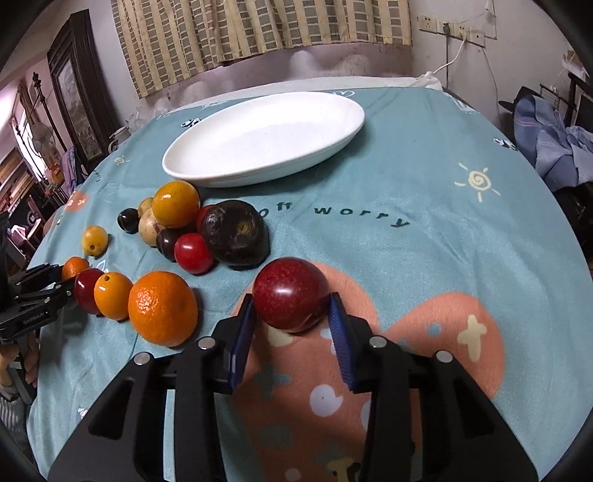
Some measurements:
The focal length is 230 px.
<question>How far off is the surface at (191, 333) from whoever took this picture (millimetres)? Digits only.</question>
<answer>120</answer>
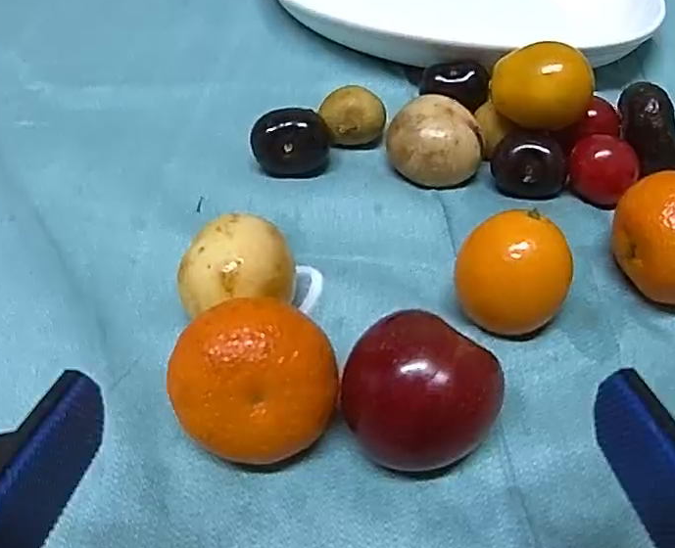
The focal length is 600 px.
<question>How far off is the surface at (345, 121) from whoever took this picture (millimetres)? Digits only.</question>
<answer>247</answer>
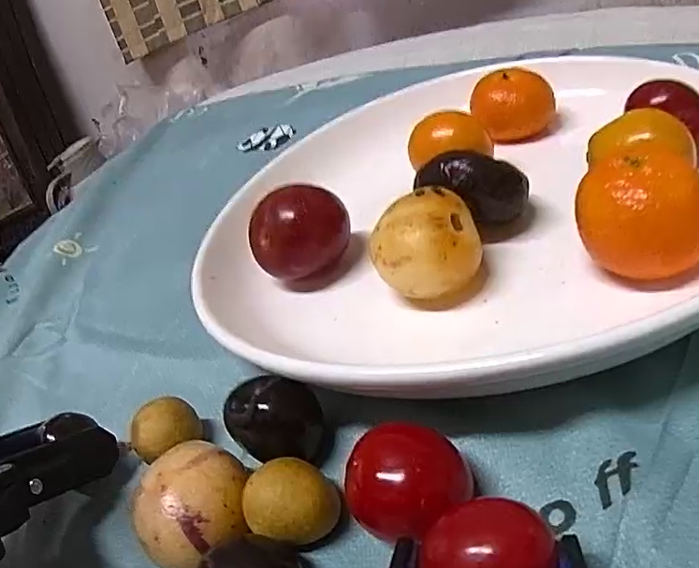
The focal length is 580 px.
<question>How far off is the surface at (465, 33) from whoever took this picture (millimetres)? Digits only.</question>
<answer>556</answer>
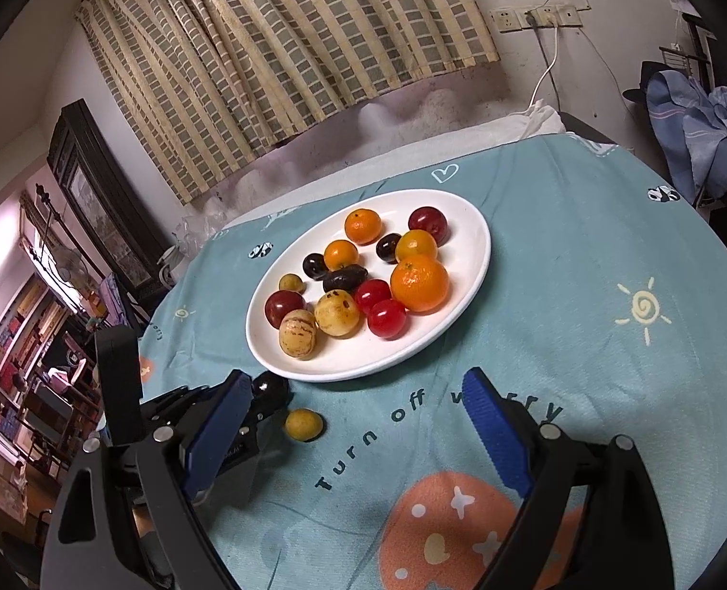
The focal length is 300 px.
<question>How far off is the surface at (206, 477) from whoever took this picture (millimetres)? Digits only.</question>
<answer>66</answer>
